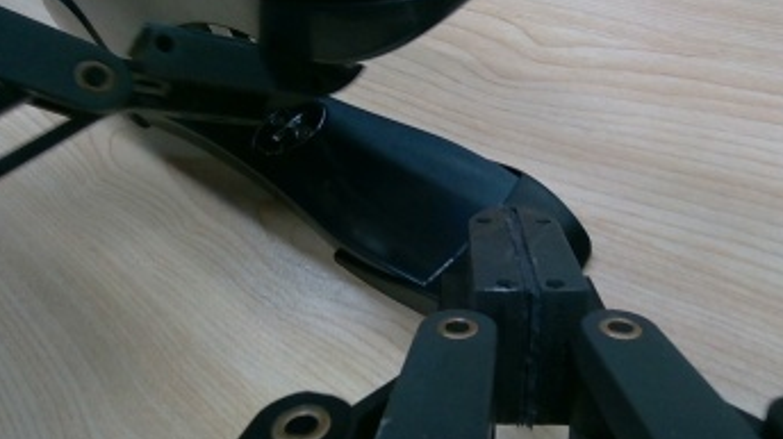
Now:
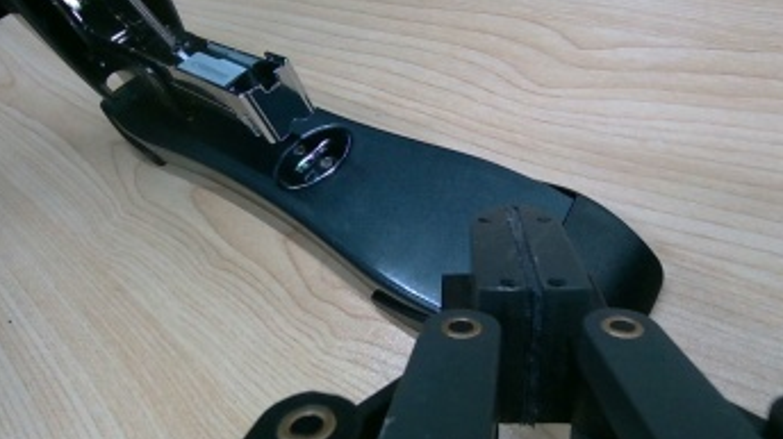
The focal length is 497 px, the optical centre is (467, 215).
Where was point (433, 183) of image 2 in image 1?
[397, 159]
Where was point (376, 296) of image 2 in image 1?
[340, 255]
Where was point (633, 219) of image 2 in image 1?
[575, 198]
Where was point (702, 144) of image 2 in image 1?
[639, 135]
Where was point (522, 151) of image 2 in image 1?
[481, 135]
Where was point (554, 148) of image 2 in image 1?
[509, 134]
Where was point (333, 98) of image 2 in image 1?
hidden
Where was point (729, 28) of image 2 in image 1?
[672, 34]
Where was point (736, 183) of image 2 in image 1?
[665, 170]
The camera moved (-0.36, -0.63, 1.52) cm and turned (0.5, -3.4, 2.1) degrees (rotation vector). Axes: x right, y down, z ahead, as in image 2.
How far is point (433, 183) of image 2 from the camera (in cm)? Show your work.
Same point in image 1: (397, 159)
Lens distortion: small
Corrected for the turn = (397, 159) rotated by (-0.5, 3.4, -2.1) degrees = (425, 166)
Parallax in y = 166 - 183 = -17 px
Pixels from centre = 166 - 215 = -49 px
Depth = (focal length · move down - pixels from centre · move ahead) / parallax = (497 · (-0.63) - (-49) · 1.52) / (-17) = (-313.11 - (-74.48)) / (-17) = -238.63 / (-17) = 14.0 cm
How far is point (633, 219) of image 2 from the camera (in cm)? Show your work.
Same point in image 1: (575, 198)
Lens distortion: small
Corrected for the turn = (575, 198) rotated by (-0.5, 3.4, -2.1) degrees = (606, 198)
Parallax in x = 606 - 633 = -27 px
Pixels from centre = 606 - 467 = 139 px
Depth = (focal length · move right - pixels from centre · move ahead) / parallax = (497 · (-0.36) - 139 · 1.52) / (-27) = (-178.92 - 211.28) / (-27) = -390.2 / (-27) = 14.5 cm
